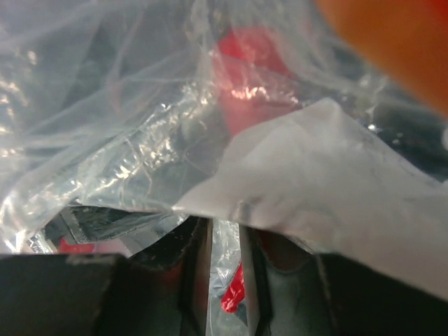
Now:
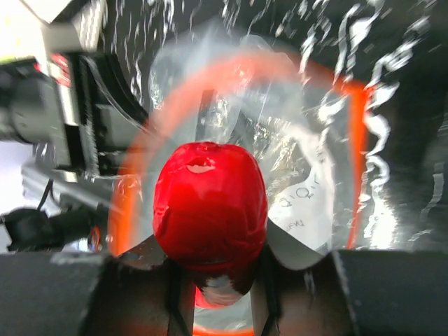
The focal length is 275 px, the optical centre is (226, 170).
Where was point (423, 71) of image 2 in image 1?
out of view
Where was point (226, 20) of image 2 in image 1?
out of view
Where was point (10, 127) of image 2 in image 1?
moved
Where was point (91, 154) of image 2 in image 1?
moved
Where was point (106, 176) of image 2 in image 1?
moved
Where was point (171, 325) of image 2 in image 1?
on the gripper
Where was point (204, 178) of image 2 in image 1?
moved
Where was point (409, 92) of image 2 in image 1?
out of view
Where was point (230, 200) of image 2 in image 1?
moved
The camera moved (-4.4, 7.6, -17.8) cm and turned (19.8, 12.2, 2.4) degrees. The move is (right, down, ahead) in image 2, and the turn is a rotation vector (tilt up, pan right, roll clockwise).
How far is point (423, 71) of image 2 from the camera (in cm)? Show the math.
Match in image 1: out of view, so can't triangulate
Estimated depth ≈ 22.7 cm
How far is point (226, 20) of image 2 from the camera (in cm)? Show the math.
Match in image 1: out of view, so can't triangulate
Estimated depth ≈ 32.0 cm
